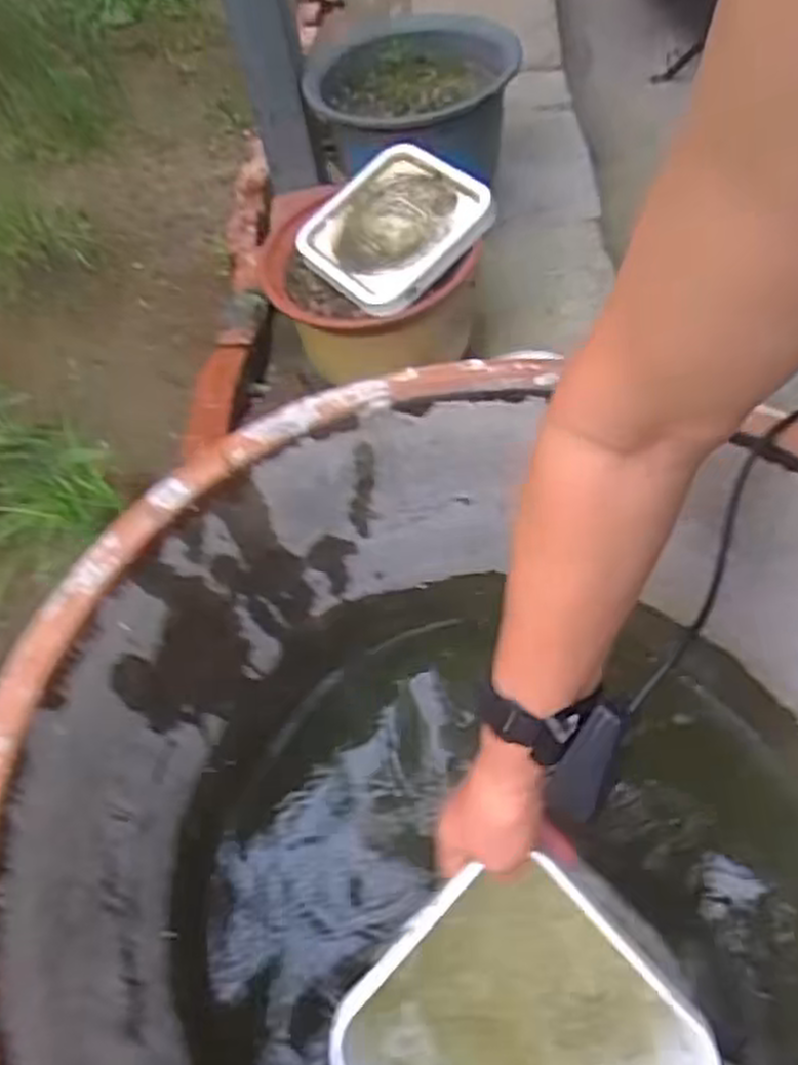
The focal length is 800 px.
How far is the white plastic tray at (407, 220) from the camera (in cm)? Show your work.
Opposite edges: (335, 291), (459, 169)
Real size ≈ 21.5 cm
Size in the image = √((459 − 335)² + (291 − 169)²) = 174 px
Distance = focal length × real size / size in the image = 800 × 21.5 / 174 = 98.9 cm
